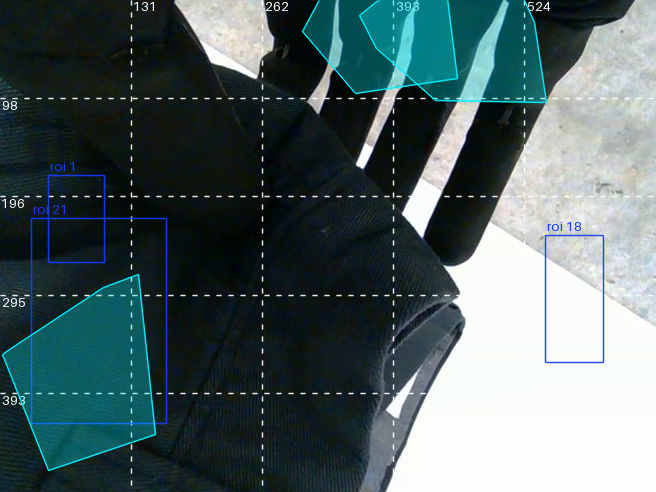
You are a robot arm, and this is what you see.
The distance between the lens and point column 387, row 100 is 60.0 centimetres.
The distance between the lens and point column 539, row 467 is 35.7 centimetres.
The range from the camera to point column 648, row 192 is 52.0 centimetres.
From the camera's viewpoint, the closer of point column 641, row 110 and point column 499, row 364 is point column 499, row 364.
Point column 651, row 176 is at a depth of 51.4 centimetres.
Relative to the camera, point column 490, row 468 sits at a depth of 33.7 centimetres.
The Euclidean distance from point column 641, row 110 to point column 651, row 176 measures 7.4 centimetres.
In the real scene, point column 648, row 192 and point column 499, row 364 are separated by 28.6 centimetres, point to point.
